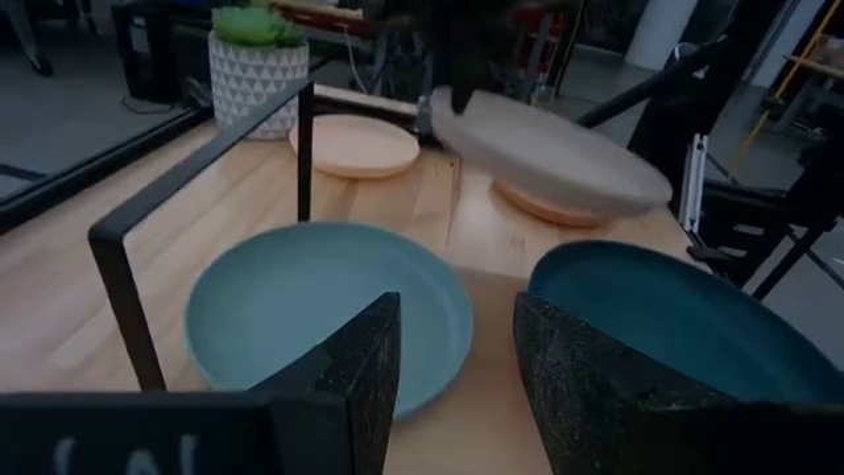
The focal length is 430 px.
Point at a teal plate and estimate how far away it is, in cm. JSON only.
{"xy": [294, 281], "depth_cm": 31.3}
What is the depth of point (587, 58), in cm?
484.7
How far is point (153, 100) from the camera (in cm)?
277.1
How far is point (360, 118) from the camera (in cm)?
69.4
